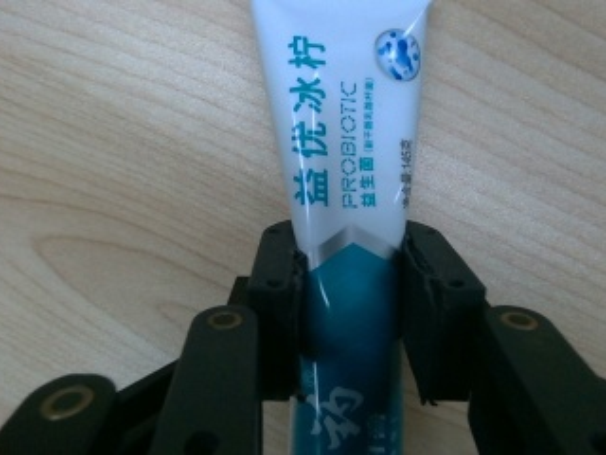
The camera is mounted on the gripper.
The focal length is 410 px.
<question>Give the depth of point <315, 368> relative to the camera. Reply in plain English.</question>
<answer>Relative to the camera, point <315, 368> sits at a depth of 8.2 centimeters.</answer>
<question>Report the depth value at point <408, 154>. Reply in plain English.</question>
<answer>From the viewpoint of this photo, point <408, 154> is 8.3 centimeters away.</answer>
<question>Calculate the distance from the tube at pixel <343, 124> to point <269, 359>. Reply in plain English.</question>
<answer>The direct distance between the tube at pixel <343, 124> and point <269, 359> works out to 4.7 centimeters.</answer>
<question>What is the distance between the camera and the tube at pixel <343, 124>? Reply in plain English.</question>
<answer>Along the camera's viewing axis, the tube at pixel <343, 124> is 8.0 centimeters out.</answer>
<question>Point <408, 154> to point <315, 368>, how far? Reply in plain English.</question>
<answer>From point <408, 154> to point <315, 368> it is 4.7 centimeters.</answer>
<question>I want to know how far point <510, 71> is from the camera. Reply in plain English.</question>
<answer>Relative to the camera, point <510, 71> sits at a depth of 10.9 centimeters.</answer>
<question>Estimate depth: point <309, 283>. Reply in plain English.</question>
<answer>Point <309, 283> sits 8.3 centimeters from the camera.</answer>
